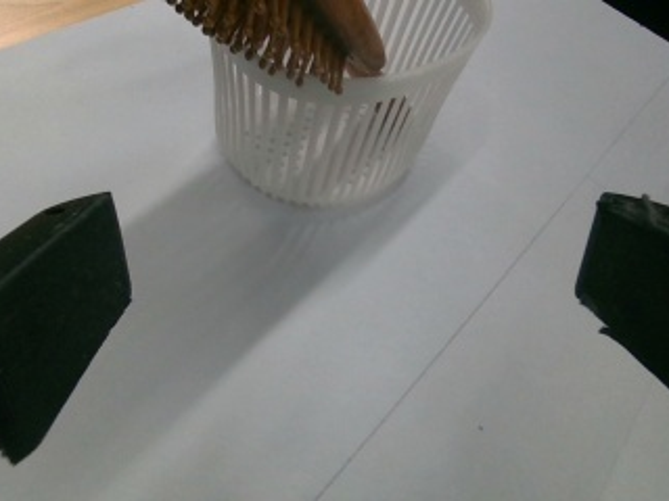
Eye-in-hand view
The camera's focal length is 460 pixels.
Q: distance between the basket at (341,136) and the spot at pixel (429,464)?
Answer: 5.9 inches
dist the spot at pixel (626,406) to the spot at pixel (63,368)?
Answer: 10.1 inches
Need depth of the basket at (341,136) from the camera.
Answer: 8.1 inches
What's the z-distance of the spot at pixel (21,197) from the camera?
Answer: 8.6 inches
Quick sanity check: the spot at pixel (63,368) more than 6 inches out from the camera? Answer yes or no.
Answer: no
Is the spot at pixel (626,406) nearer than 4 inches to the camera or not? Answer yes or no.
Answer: no
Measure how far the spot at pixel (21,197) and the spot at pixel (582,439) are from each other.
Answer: 11.6 inches
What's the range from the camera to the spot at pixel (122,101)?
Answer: 10.4 inches
